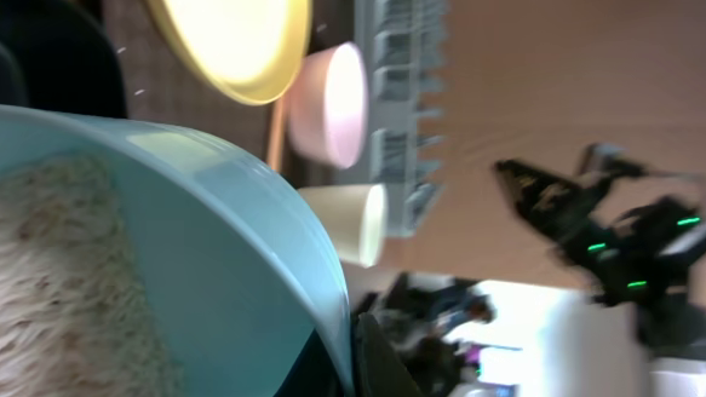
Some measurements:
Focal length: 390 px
distance from camera to the surface at (x=258, y=27) (centimeters)	30.5
farther of the surface at (x=637, y=84) and the surface at (x=665, y=358)	surface at (x=637, y=84)
the surface at (x=664, y=86) distance from viewpoint (centimeters)	91.6
distance from camera to the surface at (x=521, y=177) (centimeters)	43.8
